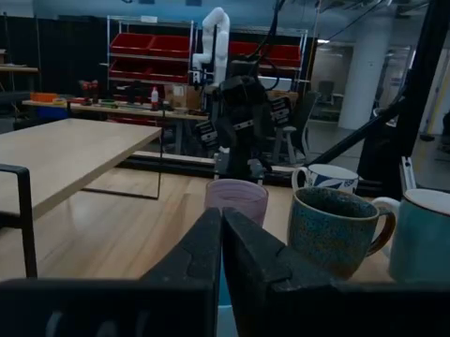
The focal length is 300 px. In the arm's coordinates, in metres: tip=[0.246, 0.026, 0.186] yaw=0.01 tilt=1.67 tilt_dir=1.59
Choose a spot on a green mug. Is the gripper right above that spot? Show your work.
Green mug: at (443, 221)
Where the gripper would land: below the image
Gap right in the image ~ 0.293 m
Gap up in the image ~ 0.233 m
Image right, in the arm's axes = (cos(yaw), sin(yaw)) = (cos(0.01), sin(0.01)) = (1.000, 0.010)
Image up, in the arm's axes = (-sin(yaw), cos(yaw)) = (-0.010, 1.000)
Move = gap right * image right + gap up * image up = 0.293 * (1.000, 0.010) + 0.233 * (-0.010, 1.000) = (0.291, 0.236) m
Target = tip + move = (0.246, 0.026) + (0.291, 0.236) = (0.537, 0.262) m
Length of the move = sqrt(0.291**2 + 0.236**2) = 0.375 m
Lined up (within 0.02 m)? 0.375 >= 0.02, so no
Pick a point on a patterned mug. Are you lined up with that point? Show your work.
Patterned mug: at (317, 176)
Where the gripper would land: below the image
Gap right in the image ~ 0.185 m
Gap up in the image ~ 0.358 m
Image right, in the arm's axes = (cos(yaw), sin(yaw)) = (cos(0.01), sin(0.01)) = (1.000, 0.010)
Image up, in the arm's axes = (-sin(yaw), cos(yaw)) = (-0.010, 1.000)
Move = gap right * image right + gap up * image up = 0.185 * (1.000, 0.010) + 0.358 * (-0.010, 1.000) = (0.181, 0.360) m
Target = tip + move = (0.246, 0.026) + (0.181, 0.360) = (0.427, 0.386) m
Length of the move = sqrt(0.181**2 + 0.360**2) = 0.403 m
Lined up (within 0.02 m)? 0.403 >= 0.02, so no
